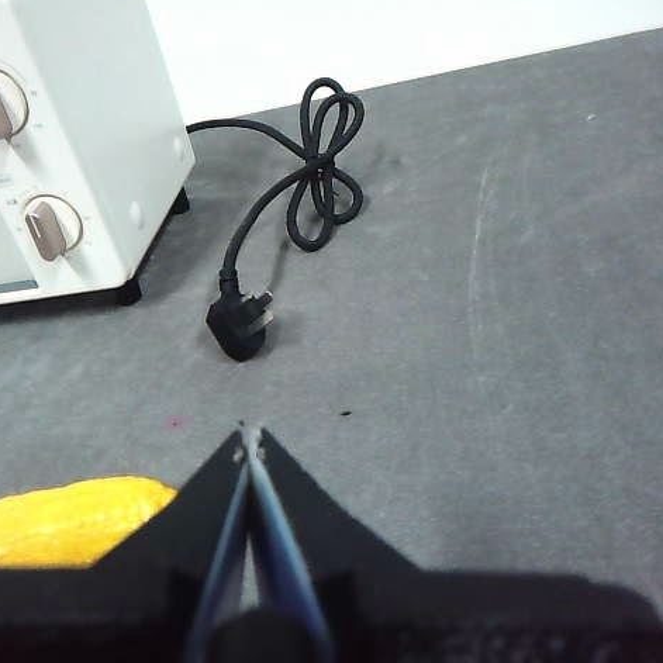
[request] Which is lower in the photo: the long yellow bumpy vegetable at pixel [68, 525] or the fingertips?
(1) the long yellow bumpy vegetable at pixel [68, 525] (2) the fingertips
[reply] 1
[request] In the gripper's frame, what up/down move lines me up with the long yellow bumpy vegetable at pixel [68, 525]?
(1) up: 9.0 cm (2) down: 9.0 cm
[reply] 2
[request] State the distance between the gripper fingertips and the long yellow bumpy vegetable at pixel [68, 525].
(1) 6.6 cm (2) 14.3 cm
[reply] 2
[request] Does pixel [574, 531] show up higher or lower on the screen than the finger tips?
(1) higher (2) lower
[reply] 2
